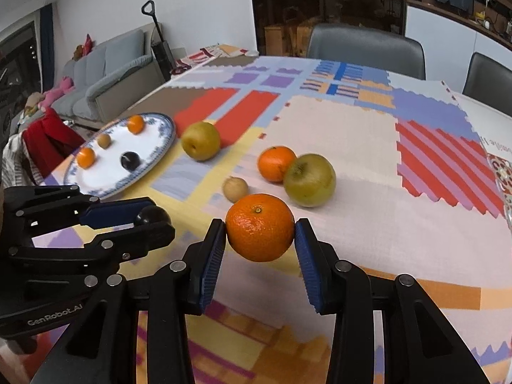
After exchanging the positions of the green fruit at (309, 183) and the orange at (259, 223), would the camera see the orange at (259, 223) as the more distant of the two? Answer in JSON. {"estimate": "yes"}
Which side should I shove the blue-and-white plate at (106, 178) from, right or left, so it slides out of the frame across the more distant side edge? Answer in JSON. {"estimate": "left"}
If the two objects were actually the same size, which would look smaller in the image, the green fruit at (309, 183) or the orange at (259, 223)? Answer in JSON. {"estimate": "the green fruit"}
